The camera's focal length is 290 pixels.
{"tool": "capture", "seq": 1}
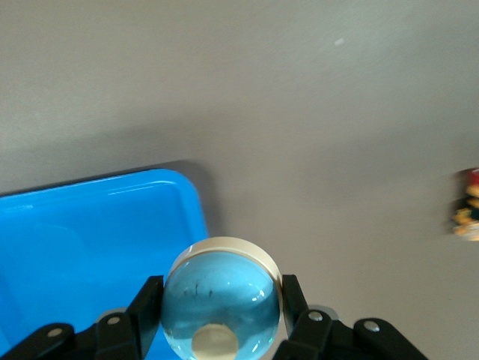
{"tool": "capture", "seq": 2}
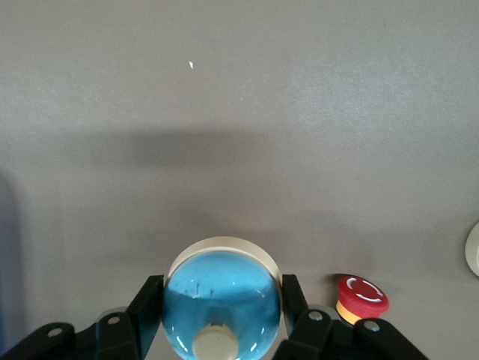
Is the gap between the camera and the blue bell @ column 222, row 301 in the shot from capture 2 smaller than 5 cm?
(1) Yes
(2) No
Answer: (2)
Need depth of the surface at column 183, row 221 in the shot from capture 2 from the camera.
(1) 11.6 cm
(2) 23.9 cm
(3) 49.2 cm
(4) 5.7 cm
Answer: (2)
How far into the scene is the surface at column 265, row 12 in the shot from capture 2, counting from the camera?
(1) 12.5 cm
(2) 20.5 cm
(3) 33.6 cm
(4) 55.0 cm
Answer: (2)
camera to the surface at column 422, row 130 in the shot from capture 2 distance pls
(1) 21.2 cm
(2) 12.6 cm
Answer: (1)
